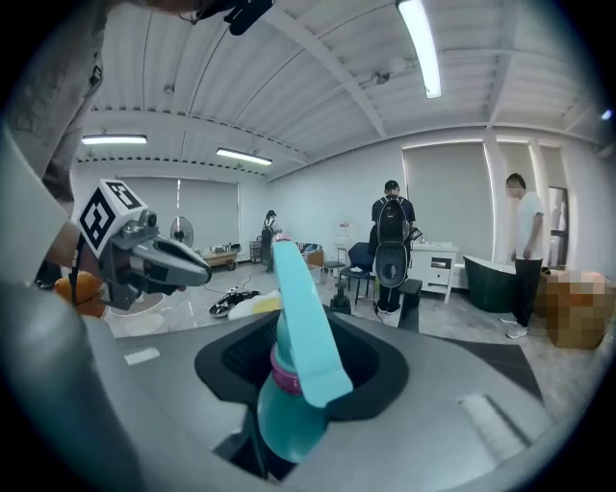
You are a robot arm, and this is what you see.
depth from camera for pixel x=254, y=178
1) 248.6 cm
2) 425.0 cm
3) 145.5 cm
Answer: 2
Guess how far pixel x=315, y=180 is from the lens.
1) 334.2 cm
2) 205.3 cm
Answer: 1
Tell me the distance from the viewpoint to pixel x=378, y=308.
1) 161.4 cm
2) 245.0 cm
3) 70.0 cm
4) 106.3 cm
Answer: 1
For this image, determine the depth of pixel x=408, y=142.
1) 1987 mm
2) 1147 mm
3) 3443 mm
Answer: 1
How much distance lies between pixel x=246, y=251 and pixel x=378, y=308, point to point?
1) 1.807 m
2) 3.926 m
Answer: 2
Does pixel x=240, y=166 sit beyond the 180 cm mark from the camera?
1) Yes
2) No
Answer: 1
